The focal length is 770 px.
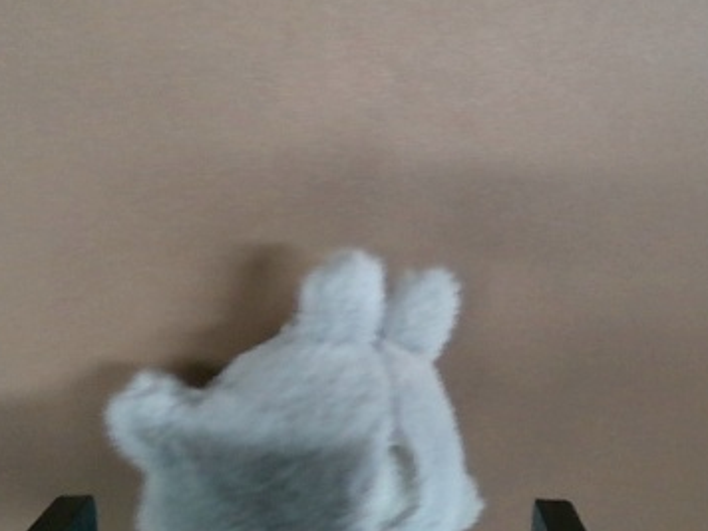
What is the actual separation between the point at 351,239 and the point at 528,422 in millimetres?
97

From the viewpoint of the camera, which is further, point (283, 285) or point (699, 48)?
point (699, 48)

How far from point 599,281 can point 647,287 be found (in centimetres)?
2.2

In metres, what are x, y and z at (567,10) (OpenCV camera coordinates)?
(0.070, -0.084, 0.250)

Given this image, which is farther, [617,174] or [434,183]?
[617,174]

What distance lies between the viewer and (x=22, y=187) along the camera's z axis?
0.675ft

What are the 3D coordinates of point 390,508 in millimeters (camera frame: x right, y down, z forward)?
(9, 58, 187)

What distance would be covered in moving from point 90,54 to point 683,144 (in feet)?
0.67

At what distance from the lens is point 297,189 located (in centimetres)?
23.1

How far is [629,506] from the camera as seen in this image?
30.0 centimetres

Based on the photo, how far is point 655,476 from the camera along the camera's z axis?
30.1cm

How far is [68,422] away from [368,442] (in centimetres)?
9.3

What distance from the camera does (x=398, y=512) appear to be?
0.615 feet

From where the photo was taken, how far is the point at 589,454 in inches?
11.33

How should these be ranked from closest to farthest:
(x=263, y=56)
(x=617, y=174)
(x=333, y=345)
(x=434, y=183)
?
(x=333, y=345) → (x=263, y=56) → (x=434, y=183) → (x=617, y=174)

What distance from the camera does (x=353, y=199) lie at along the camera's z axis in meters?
0.24

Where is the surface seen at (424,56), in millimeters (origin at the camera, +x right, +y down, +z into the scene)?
(22, -64, 237)

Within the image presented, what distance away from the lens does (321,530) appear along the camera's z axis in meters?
0.18

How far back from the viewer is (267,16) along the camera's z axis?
218 mm

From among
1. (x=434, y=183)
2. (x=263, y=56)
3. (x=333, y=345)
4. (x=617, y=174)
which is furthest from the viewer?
(x=617, y=174)

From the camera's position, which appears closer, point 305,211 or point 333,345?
point 333,345

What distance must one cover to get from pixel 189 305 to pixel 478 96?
0.365 feet

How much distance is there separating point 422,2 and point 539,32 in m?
0.04
